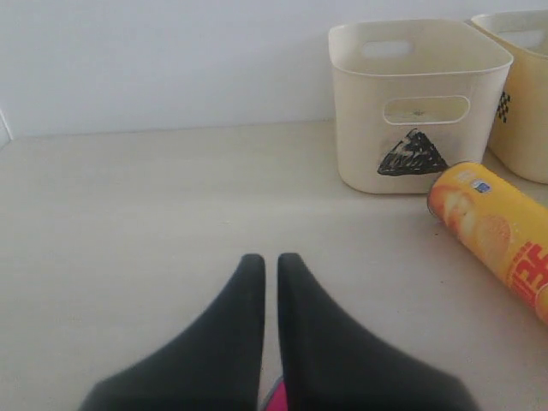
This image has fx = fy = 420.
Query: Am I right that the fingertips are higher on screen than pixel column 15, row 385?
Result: yes
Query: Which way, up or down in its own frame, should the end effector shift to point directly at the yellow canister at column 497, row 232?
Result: down
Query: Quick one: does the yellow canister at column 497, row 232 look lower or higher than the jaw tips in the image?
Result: higher
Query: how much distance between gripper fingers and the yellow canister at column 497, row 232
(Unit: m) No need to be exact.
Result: 0.28m
